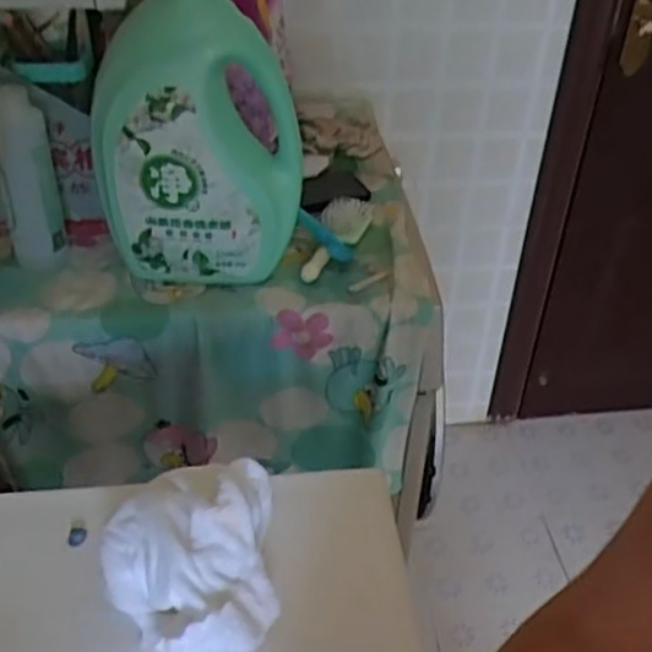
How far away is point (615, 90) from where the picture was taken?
53.57 inches

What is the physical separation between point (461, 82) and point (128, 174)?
78.3 cm

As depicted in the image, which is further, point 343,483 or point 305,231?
point 305,231

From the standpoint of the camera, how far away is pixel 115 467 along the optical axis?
3.307ft

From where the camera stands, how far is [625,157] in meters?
1.454

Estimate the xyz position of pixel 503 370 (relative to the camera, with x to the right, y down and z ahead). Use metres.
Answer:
(0.417, 0.105, 1.834)

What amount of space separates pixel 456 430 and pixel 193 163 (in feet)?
4.033

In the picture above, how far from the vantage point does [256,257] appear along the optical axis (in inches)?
35.99

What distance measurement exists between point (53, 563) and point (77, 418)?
364 millimetres

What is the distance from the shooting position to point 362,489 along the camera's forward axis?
2.284ft

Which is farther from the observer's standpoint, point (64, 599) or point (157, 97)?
point (157, 97)

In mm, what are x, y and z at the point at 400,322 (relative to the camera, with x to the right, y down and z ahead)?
(86, -4, 909)

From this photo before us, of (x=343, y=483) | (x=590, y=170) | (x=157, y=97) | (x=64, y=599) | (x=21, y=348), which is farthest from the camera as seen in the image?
(x=590, y=170)

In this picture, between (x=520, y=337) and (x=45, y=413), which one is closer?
(x=45, y=413)

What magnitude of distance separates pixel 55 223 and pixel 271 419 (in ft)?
1.155

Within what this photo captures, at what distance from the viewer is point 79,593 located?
0.584m

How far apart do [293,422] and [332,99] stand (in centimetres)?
60.8

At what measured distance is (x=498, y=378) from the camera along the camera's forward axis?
6.064ft

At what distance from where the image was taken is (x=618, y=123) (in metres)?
1.404

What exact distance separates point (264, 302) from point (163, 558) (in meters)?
0.414

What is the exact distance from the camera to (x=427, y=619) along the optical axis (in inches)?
60.96

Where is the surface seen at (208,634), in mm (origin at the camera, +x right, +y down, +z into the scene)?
(-74, 196, 501)

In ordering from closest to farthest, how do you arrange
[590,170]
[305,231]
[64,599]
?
[64,599] → [305,231] → [590,170]
